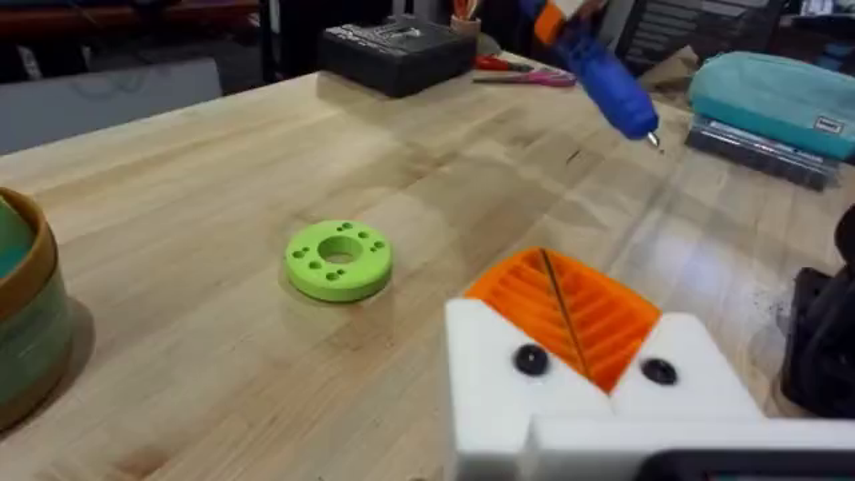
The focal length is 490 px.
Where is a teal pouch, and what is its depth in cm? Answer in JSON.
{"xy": [779, 98], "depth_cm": 67.6}
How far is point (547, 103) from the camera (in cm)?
80.3
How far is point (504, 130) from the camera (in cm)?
69.3
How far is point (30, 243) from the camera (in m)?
0.283
